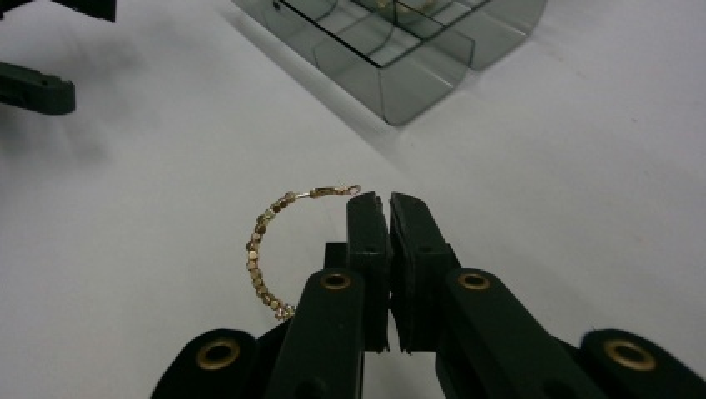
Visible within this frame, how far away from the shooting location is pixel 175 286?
0.16 metres

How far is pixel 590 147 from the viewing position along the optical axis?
0.17 meters

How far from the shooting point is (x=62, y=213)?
0.639 feet

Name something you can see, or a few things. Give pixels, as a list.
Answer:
- gold beaded bracelet (265,243)

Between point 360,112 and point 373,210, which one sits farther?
point 360,112

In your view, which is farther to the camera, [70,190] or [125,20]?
[125,20]

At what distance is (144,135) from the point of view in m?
0.22

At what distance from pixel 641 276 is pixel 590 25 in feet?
0.52

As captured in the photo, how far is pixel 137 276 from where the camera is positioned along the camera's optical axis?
167mm

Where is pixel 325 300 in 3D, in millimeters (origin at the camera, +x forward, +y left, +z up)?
(66, 5, -18)

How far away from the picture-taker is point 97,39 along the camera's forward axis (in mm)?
293

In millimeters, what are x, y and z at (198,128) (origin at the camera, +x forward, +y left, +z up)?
(216, 91, 43)

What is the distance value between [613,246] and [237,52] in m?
0.25

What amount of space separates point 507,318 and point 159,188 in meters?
0.19

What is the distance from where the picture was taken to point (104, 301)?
6.38 inches

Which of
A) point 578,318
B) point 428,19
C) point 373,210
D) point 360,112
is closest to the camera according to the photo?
point 373,210

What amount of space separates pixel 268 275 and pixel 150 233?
0.07m

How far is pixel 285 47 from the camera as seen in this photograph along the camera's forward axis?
249 mm
